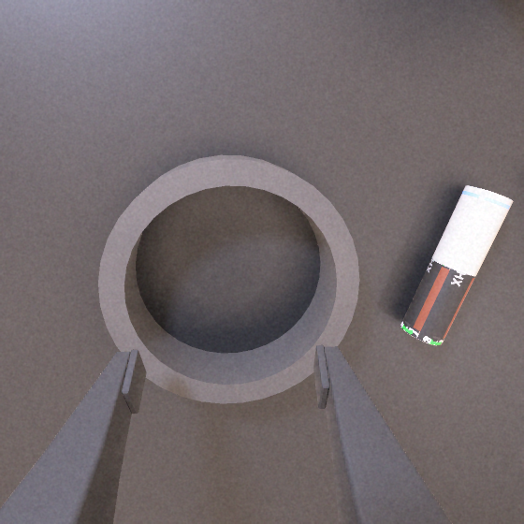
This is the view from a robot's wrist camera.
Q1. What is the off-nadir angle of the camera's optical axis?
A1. Around 19 deg.

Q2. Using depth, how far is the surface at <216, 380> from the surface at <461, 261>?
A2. Around 10.7 centimetres.

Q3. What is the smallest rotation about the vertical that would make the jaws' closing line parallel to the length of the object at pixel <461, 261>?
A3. Around 70 deg.

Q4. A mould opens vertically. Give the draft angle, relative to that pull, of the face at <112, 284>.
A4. Around 90 deg.

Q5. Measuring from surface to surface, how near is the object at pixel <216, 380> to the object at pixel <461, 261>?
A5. Around 3.1 centimetres.

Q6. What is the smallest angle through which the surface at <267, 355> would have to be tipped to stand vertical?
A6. Around 0 deg.

